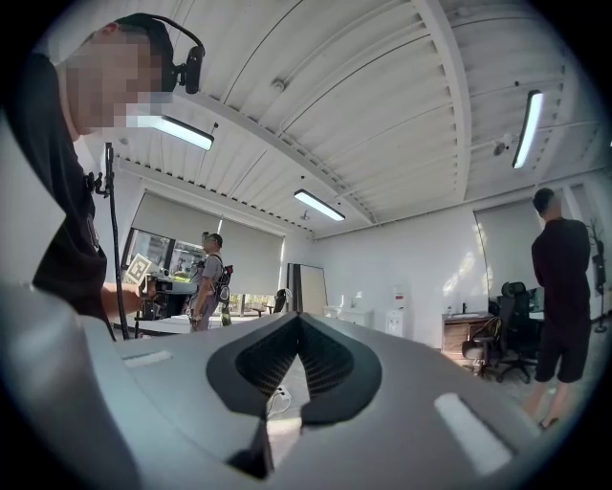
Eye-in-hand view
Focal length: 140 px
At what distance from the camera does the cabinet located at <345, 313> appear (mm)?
about 2952 millimeters
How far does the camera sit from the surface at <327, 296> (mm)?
about 3988 millimeters
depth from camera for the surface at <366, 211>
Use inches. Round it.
about 123 inches
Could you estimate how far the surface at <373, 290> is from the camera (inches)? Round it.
about 122 inches
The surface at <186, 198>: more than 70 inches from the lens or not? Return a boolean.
true
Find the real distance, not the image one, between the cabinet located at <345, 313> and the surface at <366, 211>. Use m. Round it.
about 2.37 meters
